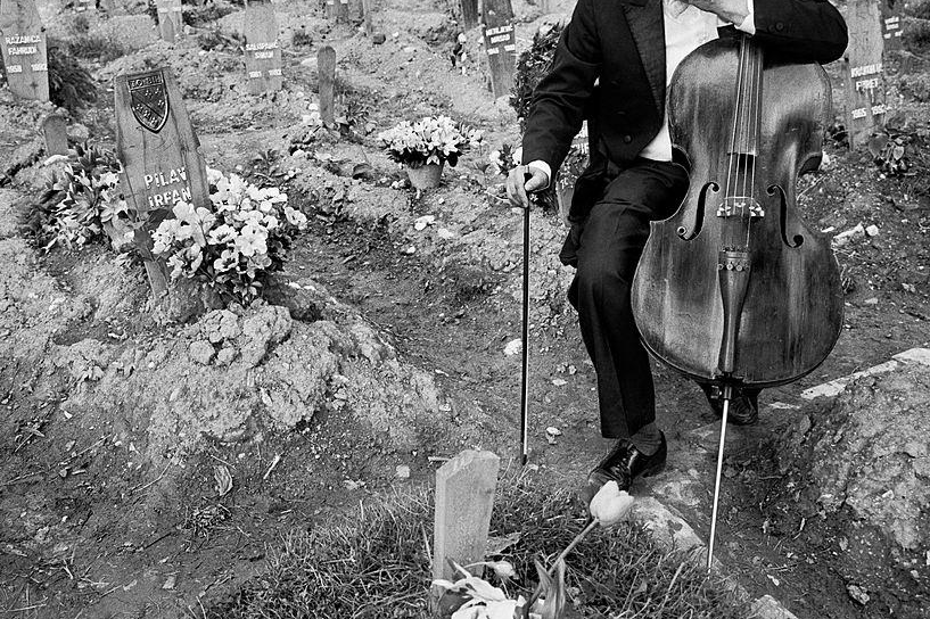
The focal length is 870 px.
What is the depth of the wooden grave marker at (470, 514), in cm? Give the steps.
Opposite edges: (467, 449), (450, 578)
Actual span across the view ≈ 30.7 cm
Span in the image = √((467 - 450)² + (578 - 449)²) = 130 px
Depth = focal length × actual span / span in the image = 870 × 30.7 / 130 = 205.5 cm
